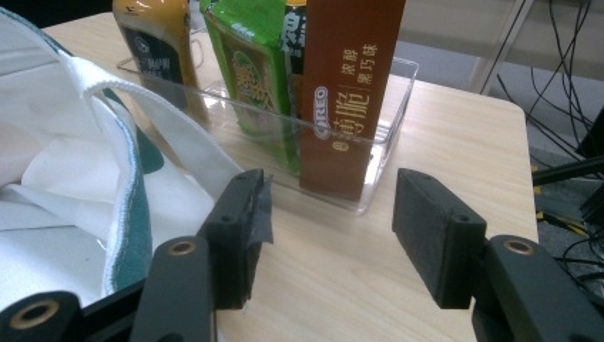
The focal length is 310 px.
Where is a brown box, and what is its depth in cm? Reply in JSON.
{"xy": [353, 26], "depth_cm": 17.3}
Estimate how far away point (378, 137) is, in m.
0.33
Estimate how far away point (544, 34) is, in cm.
122.5
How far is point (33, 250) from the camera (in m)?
0.23
